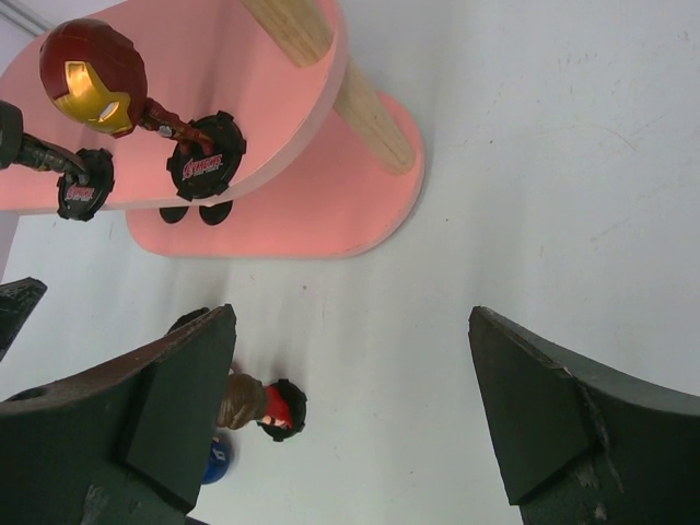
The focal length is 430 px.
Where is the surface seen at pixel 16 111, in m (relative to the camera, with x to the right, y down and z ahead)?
(-0.208, -0.095, 0.260)

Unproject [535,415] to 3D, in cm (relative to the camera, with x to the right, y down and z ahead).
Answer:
(4.0, 3.3, 9.4)

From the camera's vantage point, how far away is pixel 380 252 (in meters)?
0.42

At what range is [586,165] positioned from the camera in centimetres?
35.5

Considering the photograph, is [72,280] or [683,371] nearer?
[683,371]

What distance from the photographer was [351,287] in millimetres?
421

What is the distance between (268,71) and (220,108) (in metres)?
0.04

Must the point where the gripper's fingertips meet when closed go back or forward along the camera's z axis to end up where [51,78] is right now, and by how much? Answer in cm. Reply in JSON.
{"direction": "forward", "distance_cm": 3.8}

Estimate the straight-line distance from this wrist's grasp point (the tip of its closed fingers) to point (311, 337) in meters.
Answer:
0.29

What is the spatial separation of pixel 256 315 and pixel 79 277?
32.3 centimetres

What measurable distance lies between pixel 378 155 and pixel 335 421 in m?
0.24

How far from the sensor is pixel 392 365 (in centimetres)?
38.7

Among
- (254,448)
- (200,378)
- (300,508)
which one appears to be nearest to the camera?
(200,378)

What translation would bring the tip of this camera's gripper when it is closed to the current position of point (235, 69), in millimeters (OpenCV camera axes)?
(-76, -143, 124)

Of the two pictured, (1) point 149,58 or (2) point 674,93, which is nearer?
(1) point 149,58

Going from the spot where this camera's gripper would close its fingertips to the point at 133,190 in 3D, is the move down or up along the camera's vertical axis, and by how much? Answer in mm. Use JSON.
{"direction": "up", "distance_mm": 68}

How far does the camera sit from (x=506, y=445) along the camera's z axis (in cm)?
11.2

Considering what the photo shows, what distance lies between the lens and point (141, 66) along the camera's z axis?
207mm

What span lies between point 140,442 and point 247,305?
393 millimetres

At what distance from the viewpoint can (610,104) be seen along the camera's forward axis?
1.174ft

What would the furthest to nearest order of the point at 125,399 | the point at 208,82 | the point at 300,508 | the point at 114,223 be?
the point at 114,223, the point at 300,508, the point at 208,82, the point at 125,399

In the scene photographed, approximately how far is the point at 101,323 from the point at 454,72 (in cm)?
53.1

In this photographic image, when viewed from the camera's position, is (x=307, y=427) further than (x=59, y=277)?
No

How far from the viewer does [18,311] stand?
0.30 m

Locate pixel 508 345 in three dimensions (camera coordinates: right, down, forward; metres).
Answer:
(0.040, 0.021, 0.111)

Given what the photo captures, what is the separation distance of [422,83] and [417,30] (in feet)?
0.23

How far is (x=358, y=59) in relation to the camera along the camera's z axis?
480mm
